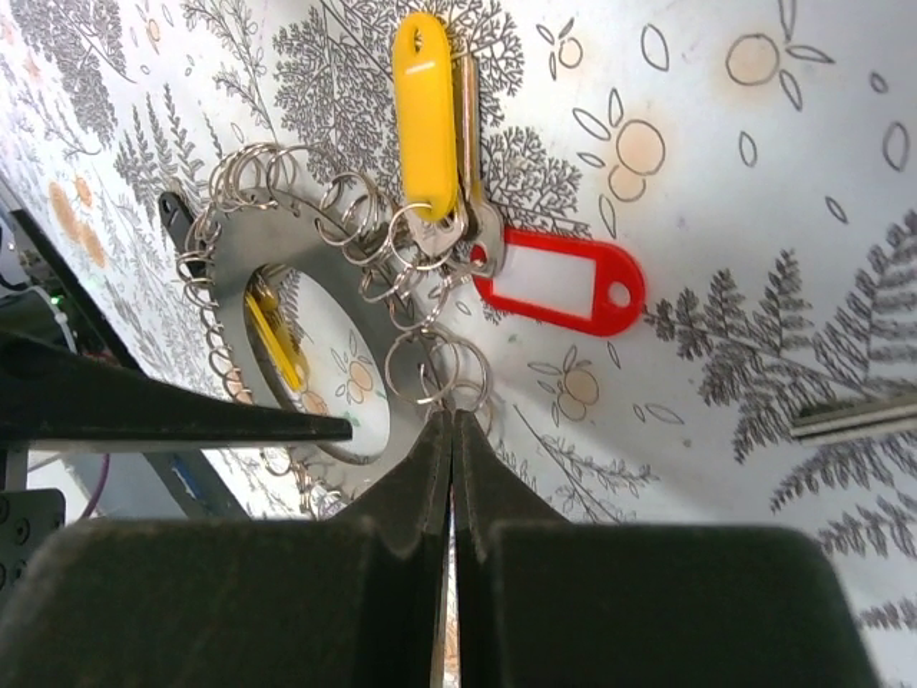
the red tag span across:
0.9 inches.
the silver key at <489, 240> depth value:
5.6 inches.
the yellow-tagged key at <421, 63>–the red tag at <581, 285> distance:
2.6 inches.
